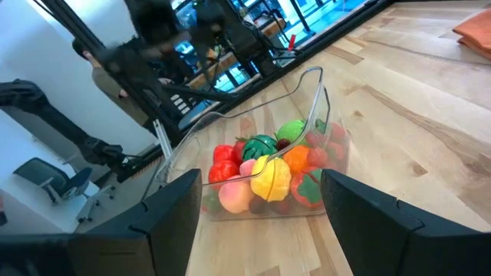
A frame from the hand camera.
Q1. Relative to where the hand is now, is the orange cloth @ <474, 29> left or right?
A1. Looks like right.

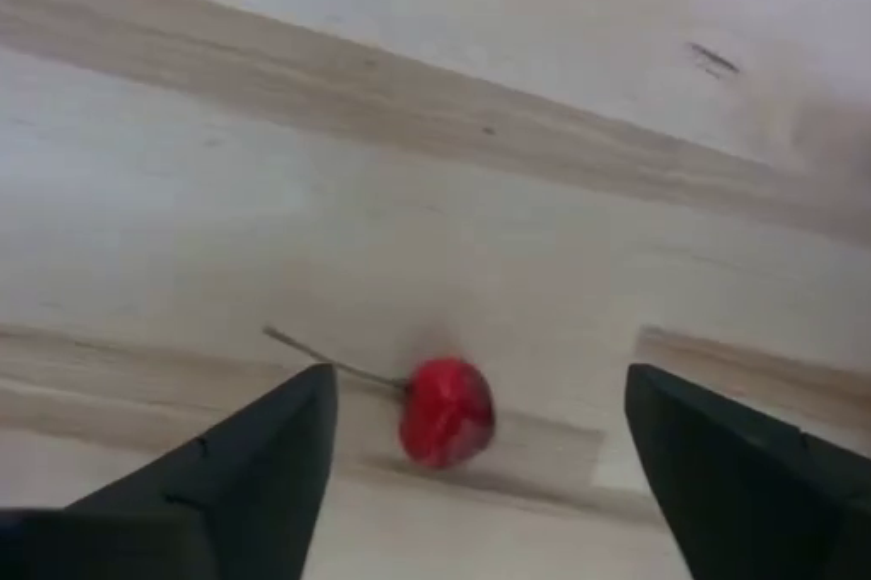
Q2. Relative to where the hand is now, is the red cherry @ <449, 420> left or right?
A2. Looks like left.

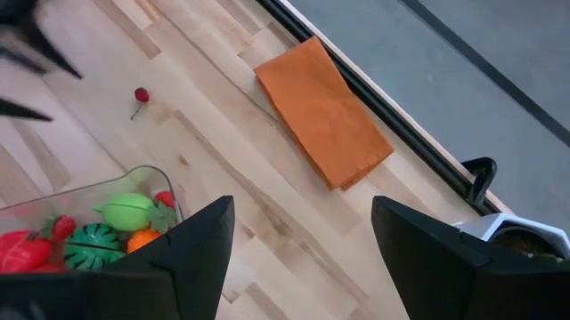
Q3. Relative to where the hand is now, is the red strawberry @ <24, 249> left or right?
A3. Looks like left.

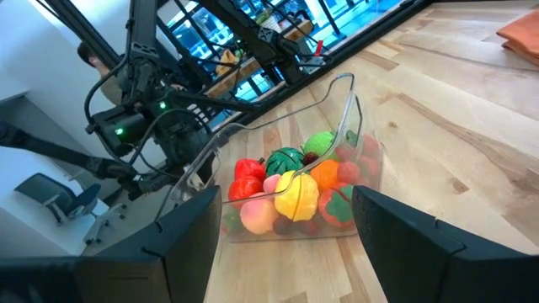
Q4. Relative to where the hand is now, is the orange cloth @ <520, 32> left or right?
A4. Looks like right.

